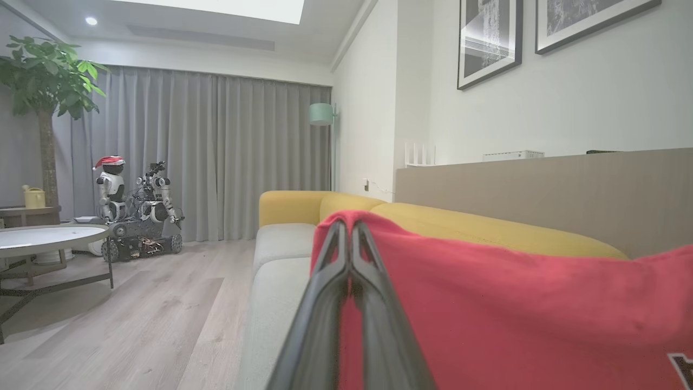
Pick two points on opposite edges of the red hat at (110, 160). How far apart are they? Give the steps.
True span ≈ 28.2 cm
Endpoints: (95, 164), (122, 158)
Span in pixels = √((122 - 95)² + (164 - 158)²) = 28 px
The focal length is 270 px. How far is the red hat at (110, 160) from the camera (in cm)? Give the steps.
Depth = focal length · true span / span in pixels = 270 · 28.2 / 28 = 271.9 cm
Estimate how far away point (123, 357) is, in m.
1.13
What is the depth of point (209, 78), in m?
3.24
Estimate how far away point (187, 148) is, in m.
3.24
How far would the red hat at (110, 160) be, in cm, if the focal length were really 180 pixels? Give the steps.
Depth = focal length · true span / span in pixels = 180 · 28.2 / 28 = 181.3 cm
